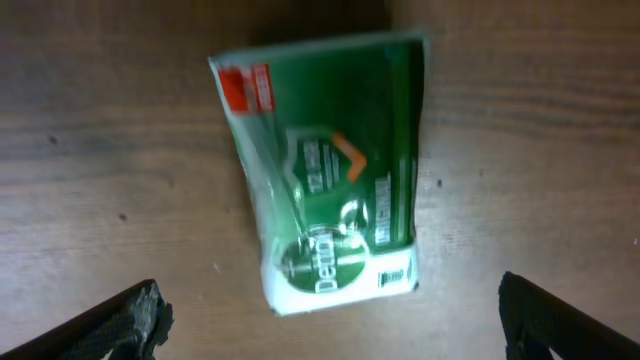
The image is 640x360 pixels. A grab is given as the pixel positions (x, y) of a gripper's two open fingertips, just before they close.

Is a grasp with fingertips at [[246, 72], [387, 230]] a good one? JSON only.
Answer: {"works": false, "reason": "too_narrow"}

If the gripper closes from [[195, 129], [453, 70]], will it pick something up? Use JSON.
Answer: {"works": true}

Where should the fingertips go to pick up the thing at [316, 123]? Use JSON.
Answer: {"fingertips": [[223, 188], [429, 158]]}

